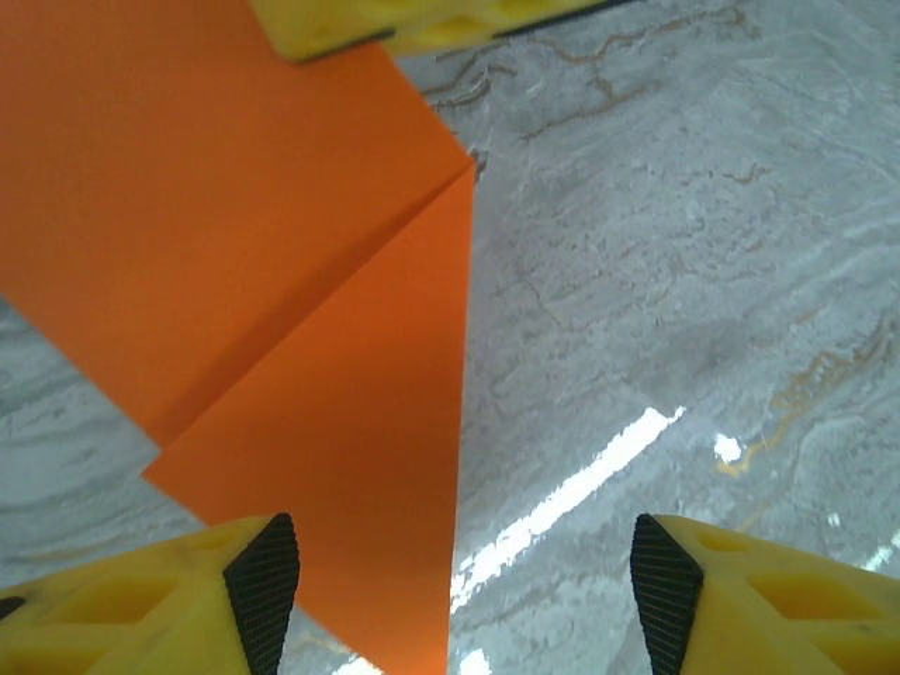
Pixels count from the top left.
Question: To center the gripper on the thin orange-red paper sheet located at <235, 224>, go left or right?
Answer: Left, that's it.

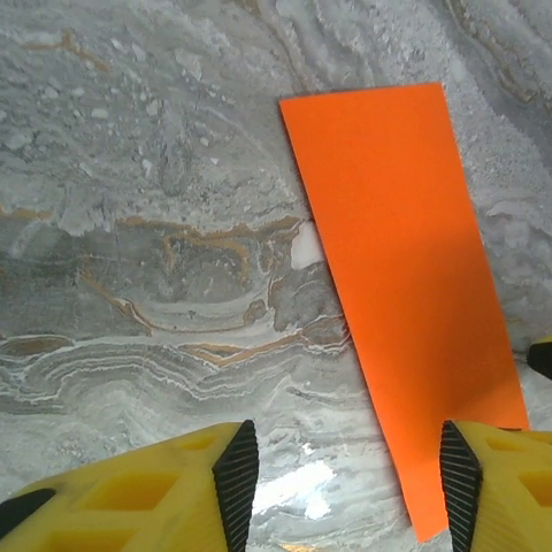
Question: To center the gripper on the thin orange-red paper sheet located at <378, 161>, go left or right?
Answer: Right, that's it.

